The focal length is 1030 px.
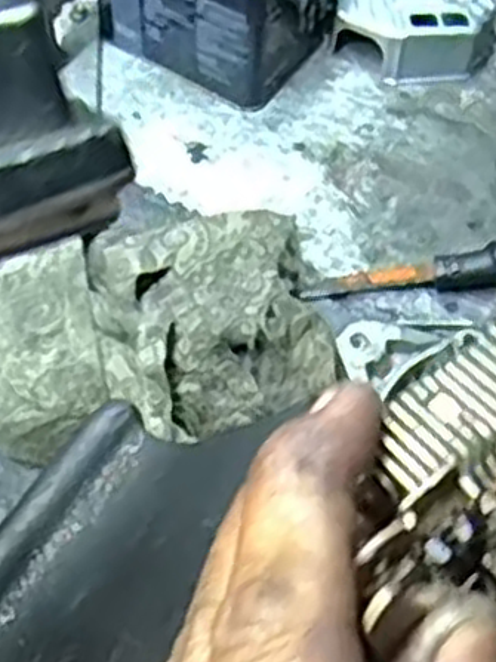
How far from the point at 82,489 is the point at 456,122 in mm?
412

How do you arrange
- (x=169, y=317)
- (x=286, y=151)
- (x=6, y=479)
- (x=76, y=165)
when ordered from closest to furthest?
(x=76, y=165), (x=6, y=479), (x=169, y=317), (x=286, y=151)

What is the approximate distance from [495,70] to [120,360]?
13.88 inches

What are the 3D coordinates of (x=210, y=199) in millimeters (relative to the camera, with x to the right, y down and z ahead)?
(-22, -78, 606)

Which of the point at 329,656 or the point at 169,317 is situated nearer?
the point at 329,656

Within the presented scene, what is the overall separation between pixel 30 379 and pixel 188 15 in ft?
0.843

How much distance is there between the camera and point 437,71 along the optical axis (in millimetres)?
660

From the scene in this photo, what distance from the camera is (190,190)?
0.608 m

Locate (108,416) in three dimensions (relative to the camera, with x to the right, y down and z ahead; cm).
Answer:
(-4.6, 2.8, 34.0)

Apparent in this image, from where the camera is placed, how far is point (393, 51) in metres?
0.652

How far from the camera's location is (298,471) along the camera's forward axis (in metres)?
0.150

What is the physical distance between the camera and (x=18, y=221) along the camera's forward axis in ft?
0.404

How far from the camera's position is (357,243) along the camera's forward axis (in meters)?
0.592

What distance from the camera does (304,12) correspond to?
0.642m

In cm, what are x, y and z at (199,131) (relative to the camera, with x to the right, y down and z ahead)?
(-3.0, -12.3, 63.6)

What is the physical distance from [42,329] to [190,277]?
0.075 metres

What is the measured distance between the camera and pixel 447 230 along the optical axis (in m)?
0.600

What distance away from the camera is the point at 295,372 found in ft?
1.627

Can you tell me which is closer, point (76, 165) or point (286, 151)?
point (76, 165)

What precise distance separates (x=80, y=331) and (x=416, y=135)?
27.0cm

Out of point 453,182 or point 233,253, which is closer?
point 233,253

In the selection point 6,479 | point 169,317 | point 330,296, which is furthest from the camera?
point 330,296

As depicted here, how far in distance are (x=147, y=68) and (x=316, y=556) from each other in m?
0.563
